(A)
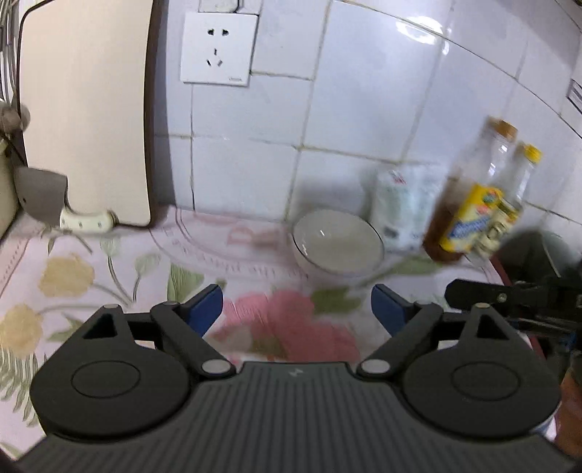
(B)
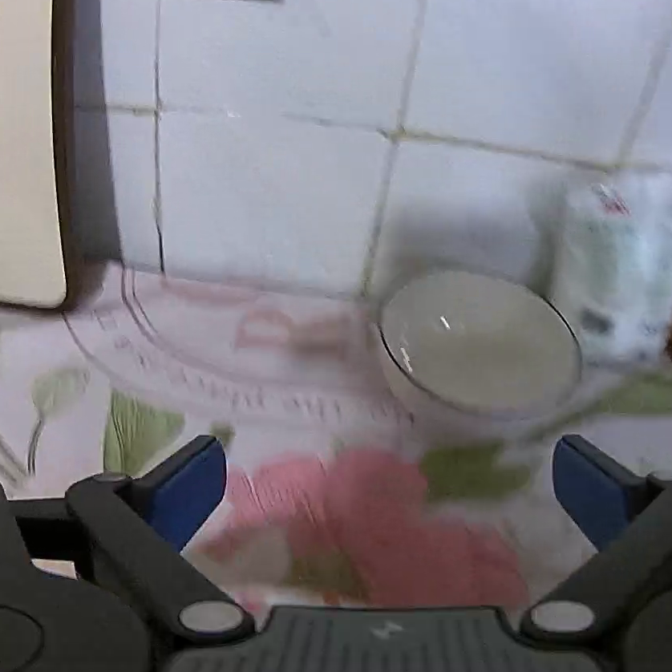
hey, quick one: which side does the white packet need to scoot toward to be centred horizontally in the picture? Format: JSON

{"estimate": "left"}

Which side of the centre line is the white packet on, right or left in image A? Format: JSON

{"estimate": "right"}

